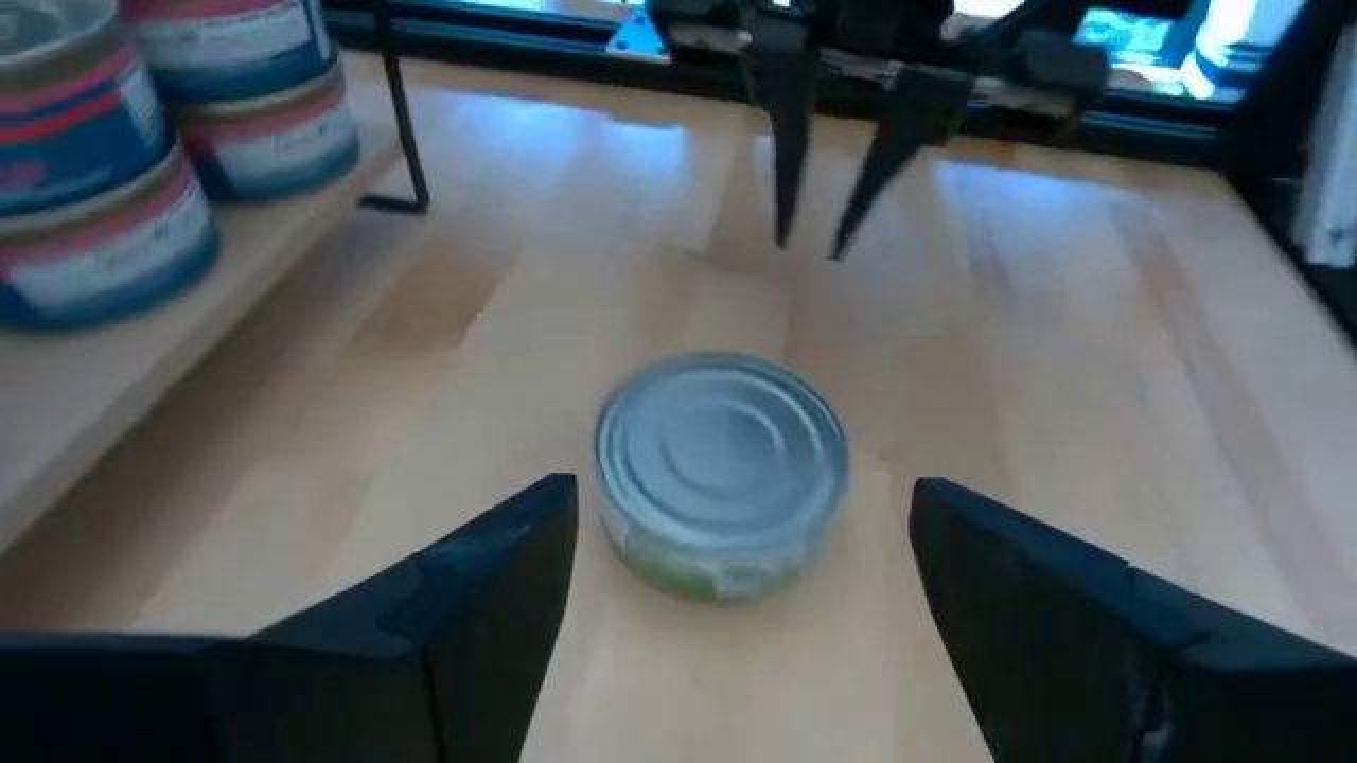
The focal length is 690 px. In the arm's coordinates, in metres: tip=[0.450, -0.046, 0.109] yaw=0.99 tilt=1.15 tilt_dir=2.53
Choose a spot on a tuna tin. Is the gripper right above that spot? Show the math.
Tuna tin: pixel (717, 435)
Where the gripper would land: (692, 753)
Gap right in the picture ≈ 0.006 m
Gap up in the picture ≈ 0.088 m
Picture right, in the arm's axes = (cos(yaw), sin(yaw)) = (cos(0.99), sin(0.99)) = (0.549, 0.836)
Picture up, in the arm's axes = (-sin(yaw), cos(yaw)) = (-0.836, 0.549)
Move = gap right × picture right + gap up × picture up = 0.006 × (0.549, 0.836) + 0.088 × (-0.836, 0.549) = (-0.070, 0.053) m
Goal = tip + move = (0.450, -0.046) + (-0.070, 0.053) = (0.380, 0.007) m
Distance to move = √((-0.070)² + 0.053²) = 0.088 m
Lined up (within 0.02 m)? 0.088 ≥ 0.02, so no
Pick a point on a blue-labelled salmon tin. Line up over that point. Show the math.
Blue-labelled salmon tin: pixel (81, 119)
Where the gripper would land: (692, 753)
Gap right in the picture ≈ -0.183 m
Gap up in the picture ≈ 0.126 m
Picture right, in the arm's axes = (cos(yaw), sin(yaw)) = (cos(0.99), sin(0.99)) = (0.549, 0.836)
Picture up, in the arm's axes = (-sin(yaw), cos(yaw)) = (-0.836, 0.549)
Move = gap right × picture right + gap up × picture up = -0.183 × (0.549, 0.836) + 0.126 × (-0.836, 0.549) = (-0.206, -0.084) m
Goal = tip + move = (0.450, -0.046) + (-0.206, -0.084) = (0.244, -0.130) m
Distance to move = √((-0.206)² + (-0.084)²) = 0.222 m
Lined up before the move (within 0.02 m)? 0.222 ≥ 0.02, so no
